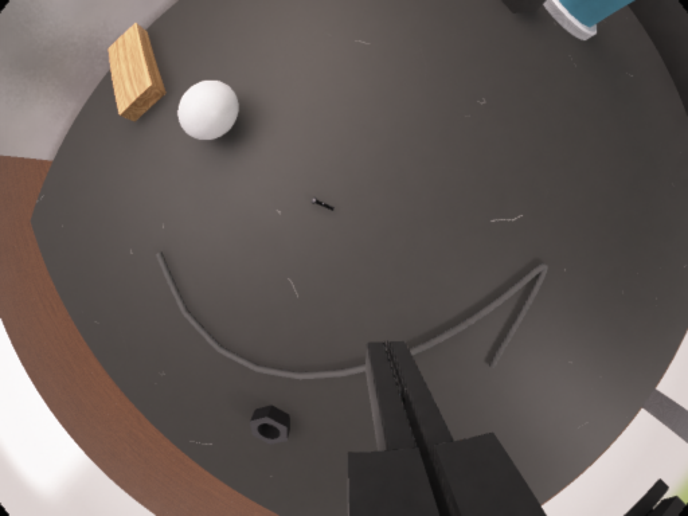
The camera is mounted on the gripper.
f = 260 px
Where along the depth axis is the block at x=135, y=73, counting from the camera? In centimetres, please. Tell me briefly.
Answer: Close to 13.3 centimetres.
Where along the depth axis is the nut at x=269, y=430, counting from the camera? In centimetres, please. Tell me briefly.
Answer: Close to 19.6 centimetres.
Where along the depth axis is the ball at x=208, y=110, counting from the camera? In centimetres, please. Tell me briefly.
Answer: Close to 12.8 centimetres.
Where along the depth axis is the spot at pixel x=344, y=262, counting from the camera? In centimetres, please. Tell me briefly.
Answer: Close to 18.0 centimetres.
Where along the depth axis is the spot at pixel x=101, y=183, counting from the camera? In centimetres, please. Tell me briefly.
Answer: Close to 16.8 centimetres.
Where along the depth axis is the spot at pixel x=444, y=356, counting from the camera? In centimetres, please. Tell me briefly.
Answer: Close to 19.2 centimetres.
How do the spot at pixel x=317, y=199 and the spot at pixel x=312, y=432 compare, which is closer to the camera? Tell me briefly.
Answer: It looks like the spot at pixel x=317, y=199 is nearer.
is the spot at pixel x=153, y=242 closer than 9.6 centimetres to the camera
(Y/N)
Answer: N
